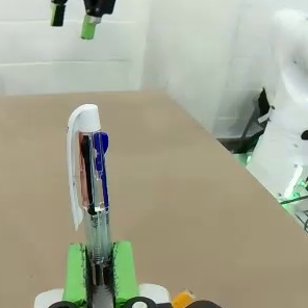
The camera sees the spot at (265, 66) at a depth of 217 centimetres.
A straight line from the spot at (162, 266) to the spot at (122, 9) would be 147 centimetres long.
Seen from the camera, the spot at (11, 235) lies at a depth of 41 centimetres.
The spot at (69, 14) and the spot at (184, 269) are 146 centimetres apart.
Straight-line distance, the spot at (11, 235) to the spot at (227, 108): 194 centimetres.
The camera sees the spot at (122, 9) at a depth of 166 centimetres.
